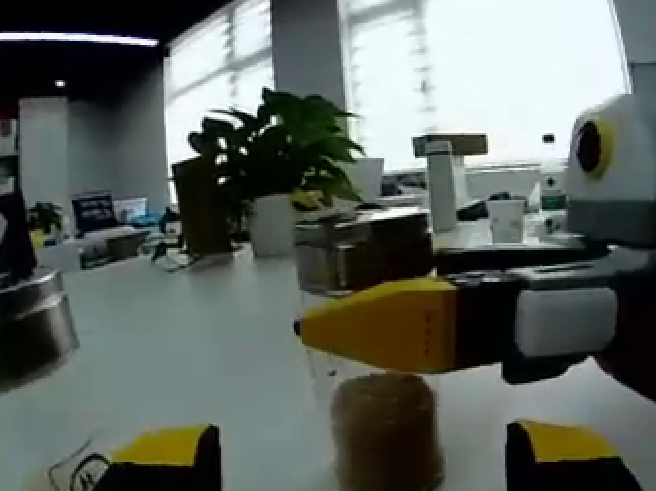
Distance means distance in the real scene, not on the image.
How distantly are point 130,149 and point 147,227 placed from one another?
2.06 m

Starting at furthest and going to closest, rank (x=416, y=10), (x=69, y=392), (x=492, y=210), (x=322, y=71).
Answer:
(x=322, y=71) → (x=416, y=10) → (x=492, y=210) → (x=69, y=392)

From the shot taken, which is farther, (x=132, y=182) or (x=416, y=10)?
(x=132, y=182)

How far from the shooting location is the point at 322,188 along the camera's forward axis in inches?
35.17

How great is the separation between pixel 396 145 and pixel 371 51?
651mm

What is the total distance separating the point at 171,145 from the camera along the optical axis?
3.95m

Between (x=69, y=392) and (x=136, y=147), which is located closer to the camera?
(x=69, y=392)

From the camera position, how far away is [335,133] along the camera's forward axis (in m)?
0.85

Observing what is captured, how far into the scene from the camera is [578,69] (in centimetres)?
168.2

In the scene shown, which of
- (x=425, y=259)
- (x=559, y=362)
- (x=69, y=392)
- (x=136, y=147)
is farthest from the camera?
(x=136, y=147)

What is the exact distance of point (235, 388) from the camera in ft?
0.94

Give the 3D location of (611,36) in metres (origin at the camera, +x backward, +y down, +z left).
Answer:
(-1.512, -1.074, -1.400)

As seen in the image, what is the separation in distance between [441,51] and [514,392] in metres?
2.34

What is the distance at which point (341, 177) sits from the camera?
36.16 inches

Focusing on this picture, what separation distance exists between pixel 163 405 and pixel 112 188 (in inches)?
207.02

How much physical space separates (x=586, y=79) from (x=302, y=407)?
2.15 meters

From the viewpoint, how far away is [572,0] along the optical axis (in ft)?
5.23

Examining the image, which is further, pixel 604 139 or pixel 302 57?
pixel 302 57

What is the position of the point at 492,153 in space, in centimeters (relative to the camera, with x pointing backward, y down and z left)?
(-208.7, -50.8, -89.1)

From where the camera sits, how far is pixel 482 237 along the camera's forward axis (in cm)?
80.2

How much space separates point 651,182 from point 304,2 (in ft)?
10.00

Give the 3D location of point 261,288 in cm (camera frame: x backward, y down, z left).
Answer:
(-60.9, 6.4, 10.0)

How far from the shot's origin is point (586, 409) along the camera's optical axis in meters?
0.19
